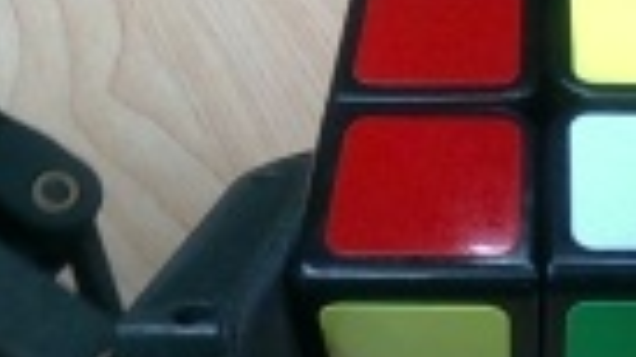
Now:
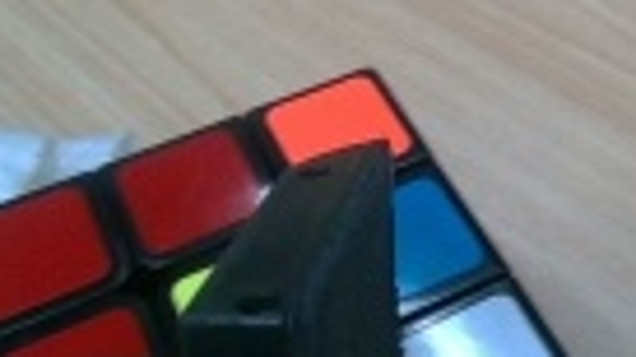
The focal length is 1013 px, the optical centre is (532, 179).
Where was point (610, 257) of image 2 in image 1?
out of view
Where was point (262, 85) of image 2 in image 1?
out of view
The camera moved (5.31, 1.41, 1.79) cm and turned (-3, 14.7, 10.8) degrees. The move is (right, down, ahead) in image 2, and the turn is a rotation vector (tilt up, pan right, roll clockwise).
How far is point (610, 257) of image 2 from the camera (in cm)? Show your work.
In image 1: out of view, so can't triangulate
Estimated depth ≈ 18.5 cm
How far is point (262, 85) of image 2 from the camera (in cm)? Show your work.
In image 1: out of view, so can't triangulate
Estimated depth ≈ 20.5 cm
